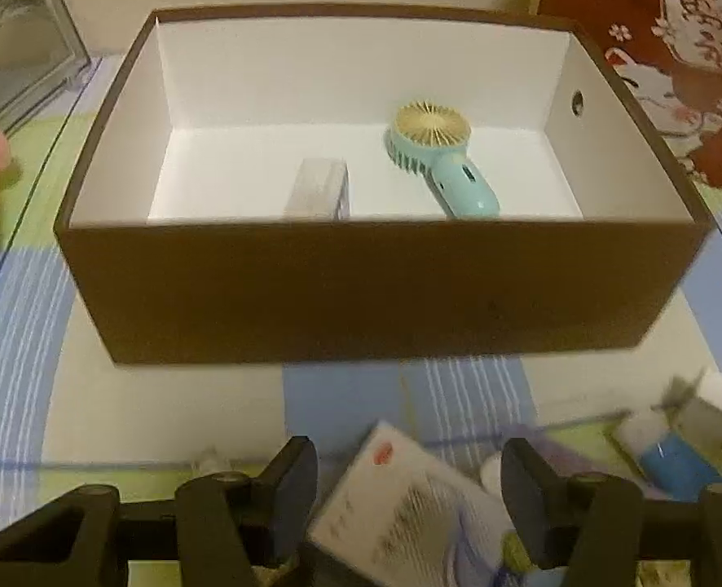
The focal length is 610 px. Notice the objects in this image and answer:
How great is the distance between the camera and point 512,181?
0.481 metres

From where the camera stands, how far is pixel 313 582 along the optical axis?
0.907 feet

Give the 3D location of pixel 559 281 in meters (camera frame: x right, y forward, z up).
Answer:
(0.106, 0.314, 0.007)

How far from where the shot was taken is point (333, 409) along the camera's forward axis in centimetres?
34.4

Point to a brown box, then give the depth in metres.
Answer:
[377, 292], 0.310 metres

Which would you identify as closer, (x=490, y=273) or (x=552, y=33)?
(x=490, y=273)

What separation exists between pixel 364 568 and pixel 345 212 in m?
0.240

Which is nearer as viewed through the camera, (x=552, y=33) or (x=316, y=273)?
(x=316, y=273)

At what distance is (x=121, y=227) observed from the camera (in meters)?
0.264

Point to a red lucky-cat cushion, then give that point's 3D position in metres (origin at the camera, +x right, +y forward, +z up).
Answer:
[679, 39], at (0.258, 0.421, 0.212)

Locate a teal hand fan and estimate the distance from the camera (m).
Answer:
(442, 161), 0.447 m

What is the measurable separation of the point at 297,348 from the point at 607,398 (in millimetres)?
193

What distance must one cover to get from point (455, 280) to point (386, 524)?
5.05 inches

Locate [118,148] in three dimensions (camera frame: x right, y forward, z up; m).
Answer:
(-0.155, 0.358, 0.091)

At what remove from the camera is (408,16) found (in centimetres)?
43.6

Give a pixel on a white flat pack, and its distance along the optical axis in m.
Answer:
(418, 536), 0.239 m

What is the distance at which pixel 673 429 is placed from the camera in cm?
34.1

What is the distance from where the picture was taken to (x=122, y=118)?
364 mm

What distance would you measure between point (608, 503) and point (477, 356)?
11.13 inches

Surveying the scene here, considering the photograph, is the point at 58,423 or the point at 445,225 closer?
the point at 445,225

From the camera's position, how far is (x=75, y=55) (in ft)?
1.776

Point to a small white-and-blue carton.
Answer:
[318, 187]

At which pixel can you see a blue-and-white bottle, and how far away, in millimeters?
[662,451], 309 millimeters
